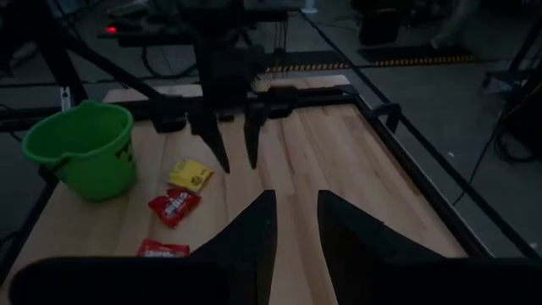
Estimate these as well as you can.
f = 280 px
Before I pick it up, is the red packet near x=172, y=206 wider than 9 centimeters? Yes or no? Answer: no
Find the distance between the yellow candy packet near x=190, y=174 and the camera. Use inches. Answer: I'd estimate 22 inches.
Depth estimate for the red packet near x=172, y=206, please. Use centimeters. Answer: It's roughly 49 centimeters from the lens.
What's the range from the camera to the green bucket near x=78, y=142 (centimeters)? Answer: It's about 53 centimeters away.
